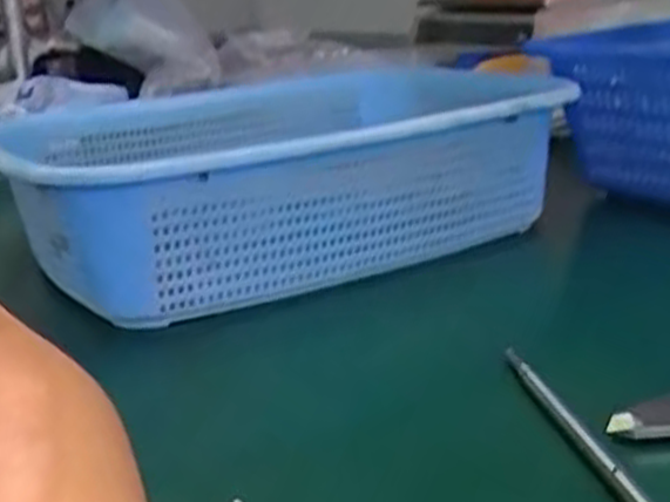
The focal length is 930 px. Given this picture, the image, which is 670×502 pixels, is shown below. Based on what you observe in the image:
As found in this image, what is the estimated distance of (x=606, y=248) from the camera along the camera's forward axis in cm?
64.4

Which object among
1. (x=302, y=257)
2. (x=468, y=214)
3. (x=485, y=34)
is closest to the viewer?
(x=302, y=257)

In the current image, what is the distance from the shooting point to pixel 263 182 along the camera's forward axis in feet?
1.480

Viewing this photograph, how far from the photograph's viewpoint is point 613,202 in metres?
0.610

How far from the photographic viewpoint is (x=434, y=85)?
66.0 cm

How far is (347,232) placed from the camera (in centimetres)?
49.1

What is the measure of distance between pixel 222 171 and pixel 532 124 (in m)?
0.175

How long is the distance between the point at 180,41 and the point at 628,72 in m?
0.706

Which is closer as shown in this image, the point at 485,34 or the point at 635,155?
the point at 635,155

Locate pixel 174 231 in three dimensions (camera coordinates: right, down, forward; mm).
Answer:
(-76, -9, 445)

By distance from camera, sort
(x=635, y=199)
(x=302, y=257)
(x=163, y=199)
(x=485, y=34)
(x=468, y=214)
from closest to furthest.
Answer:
(x=163, y=199), (x=302, y=257), (x=468, y=214), (x=635, y=199), (x=485, y=34)

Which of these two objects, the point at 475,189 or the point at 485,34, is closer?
the point at 475,189

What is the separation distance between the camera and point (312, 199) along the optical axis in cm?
47.0

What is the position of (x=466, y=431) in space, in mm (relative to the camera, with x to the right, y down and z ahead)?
(79, 108, 556)

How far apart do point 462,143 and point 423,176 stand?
0.028m

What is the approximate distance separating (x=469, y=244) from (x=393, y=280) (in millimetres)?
56

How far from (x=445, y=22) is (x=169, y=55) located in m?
0.354

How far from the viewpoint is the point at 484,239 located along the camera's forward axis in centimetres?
55.4

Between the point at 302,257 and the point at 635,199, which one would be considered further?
the point at 635,199

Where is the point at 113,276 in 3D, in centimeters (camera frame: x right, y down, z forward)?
(-10.6, 1.2, 44.8)

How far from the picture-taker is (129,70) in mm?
1148

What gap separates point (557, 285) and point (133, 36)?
2.452 ft

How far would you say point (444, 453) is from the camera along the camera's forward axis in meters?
0.562
